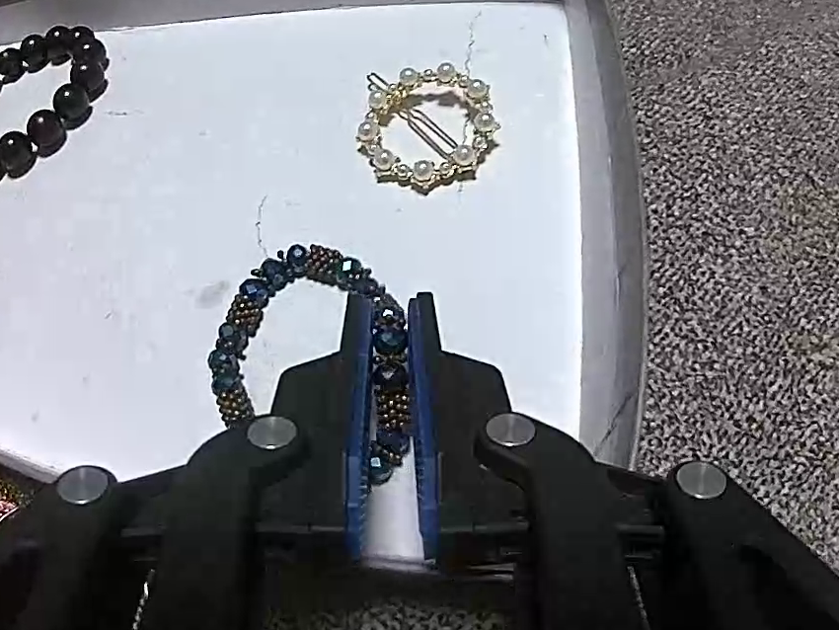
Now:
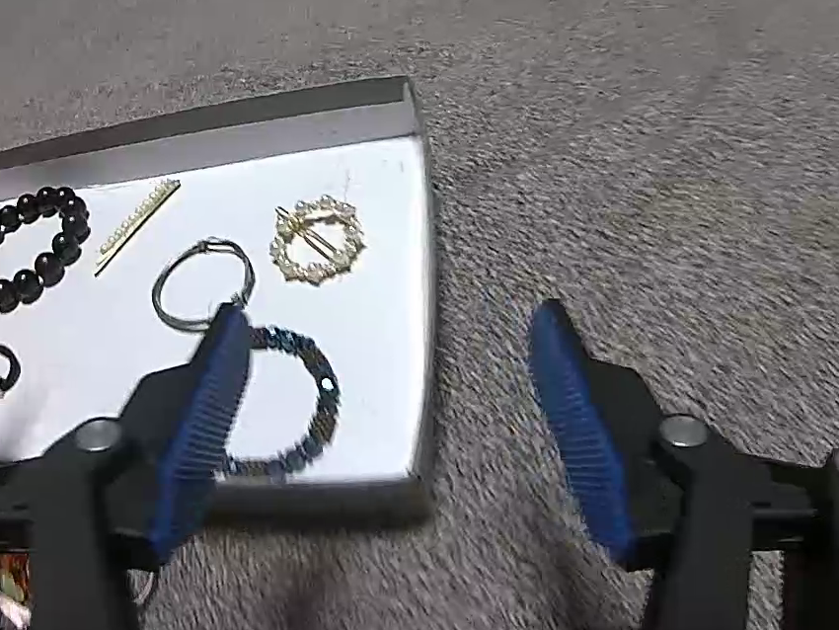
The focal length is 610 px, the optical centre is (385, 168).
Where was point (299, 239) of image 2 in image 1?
[401, 122]
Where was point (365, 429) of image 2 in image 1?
hidden
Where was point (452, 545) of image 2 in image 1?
hidden
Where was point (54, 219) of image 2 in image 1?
[64, 68]
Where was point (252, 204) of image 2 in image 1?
[334, 66]
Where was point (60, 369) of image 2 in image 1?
[43, 270]
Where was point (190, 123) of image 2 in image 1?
out of view
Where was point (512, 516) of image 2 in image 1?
hidden
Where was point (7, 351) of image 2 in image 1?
out of view
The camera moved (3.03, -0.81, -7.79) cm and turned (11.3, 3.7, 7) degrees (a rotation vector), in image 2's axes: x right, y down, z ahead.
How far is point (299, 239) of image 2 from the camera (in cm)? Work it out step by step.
Same point in image 1: (401, 122)
Lens distortion: small
With the camera's turn undone = (401, 122) rotated by (-11.3, -3.7, -7) degrees = (363, 243)
Disparity in x = 363 - 299 = 64 px
Pixels from centre = 363 - 385 = -22 px
Depth = (focal length * move right - pixels from centre * move ahead) / disparity = (610 * 3.03 - (-22) * (-7.79)) / 64 = (1848.3 - 171.38) / 64 = 1676.92 / 64 = 26.2 cm
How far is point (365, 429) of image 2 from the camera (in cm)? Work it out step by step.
Same point in image 1: hidden, so can't triangulate
Depth ~ 18.8 cm
